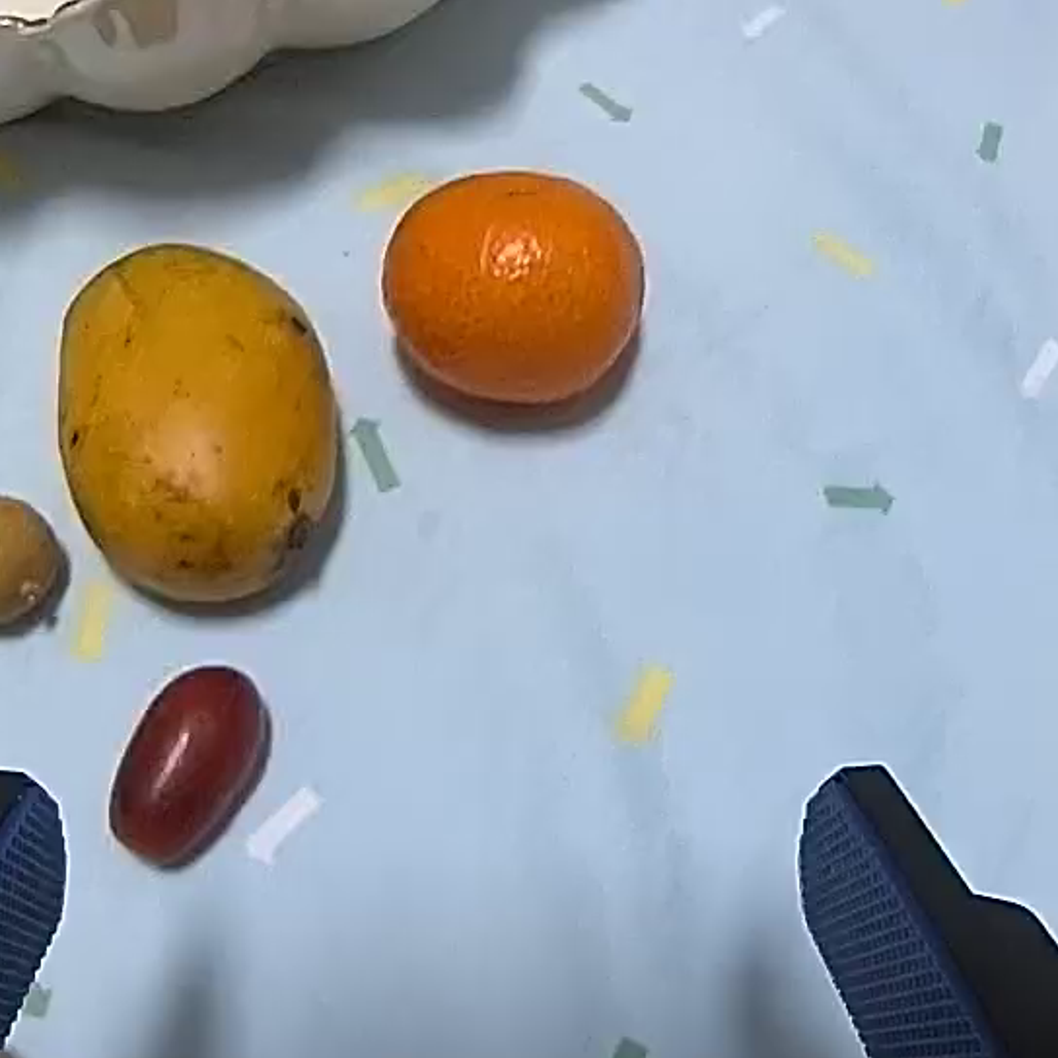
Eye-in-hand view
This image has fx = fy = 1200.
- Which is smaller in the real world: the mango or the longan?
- The longan
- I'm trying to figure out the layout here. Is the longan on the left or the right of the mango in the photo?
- Left
